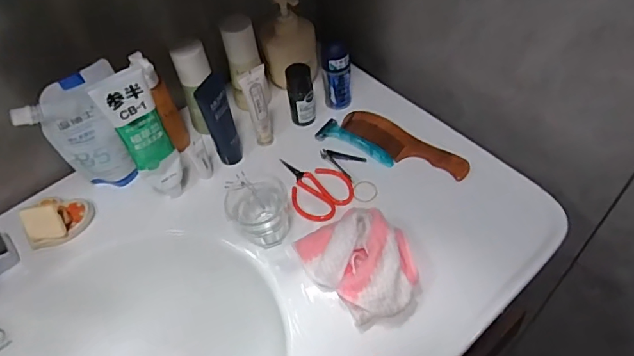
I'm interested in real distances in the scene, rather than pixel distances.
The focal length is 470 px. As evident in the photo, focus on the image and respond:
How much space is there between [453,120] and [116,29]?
1.692 feet

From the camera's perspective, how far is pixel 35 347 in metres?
0.601

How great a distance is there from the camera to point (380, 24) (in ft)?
2.297

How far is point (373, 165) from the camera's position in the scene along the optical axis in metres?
0.626

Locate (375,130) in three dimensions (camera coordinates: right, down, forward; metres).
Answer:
(0.082, -0.067, 0.663)

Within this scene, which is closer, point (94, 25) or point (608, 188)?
point (608, 188)

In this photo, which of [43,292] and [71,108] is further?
[43,292]

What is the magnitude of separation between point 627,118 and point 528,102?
11.4 centimetres

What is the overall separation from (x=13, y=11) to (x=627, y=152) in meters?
0.750

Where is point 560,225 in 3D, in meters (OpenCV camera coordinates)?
(0.279, 0.055, 0.543)

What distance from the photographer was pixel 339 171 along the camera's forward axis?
617 millimetres

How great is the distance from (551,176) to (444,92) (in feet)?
0.611

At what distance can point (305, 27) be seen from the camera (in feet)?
2.200

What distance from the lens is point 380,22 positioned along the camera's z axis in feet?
2.287

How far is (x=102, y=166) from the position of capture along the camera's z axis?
0.608m

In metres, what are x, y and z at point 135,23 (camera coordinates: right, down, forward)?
(-0.275, -0.234, 0.719)

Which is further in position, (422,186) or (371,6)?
(371,6)

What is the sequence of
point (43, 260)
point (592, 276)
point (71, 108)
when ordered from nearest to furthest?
1. point (71, 108)
2. point (43, 260)
3. point (592, 276)

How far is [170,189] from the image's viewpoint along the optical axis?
61.1 cm

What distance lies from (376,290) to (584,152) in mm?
314

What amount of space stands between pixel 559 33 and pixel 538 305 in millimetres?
463

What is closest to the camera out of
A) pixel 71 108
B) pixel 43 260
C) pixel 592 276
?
pixel 71 108

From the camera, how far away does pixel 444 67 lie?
66.7cm
